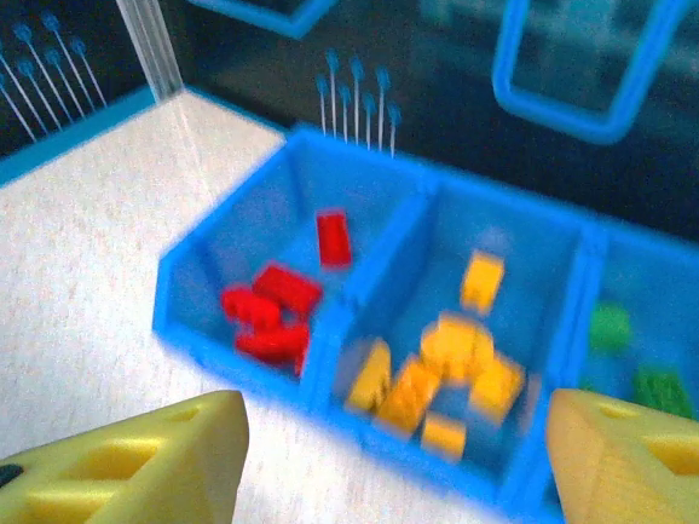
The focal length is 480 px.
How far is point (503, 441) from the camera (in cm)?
37.5
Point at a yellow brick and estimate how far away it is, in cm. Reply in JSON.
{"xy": [442, 433], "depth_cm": 35.8}
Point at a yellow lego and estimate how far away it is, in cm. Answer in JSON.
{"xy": [485, 272], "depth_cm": 46.5}
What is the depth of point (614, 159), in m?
0.444
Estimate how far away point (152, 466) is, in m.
0.063
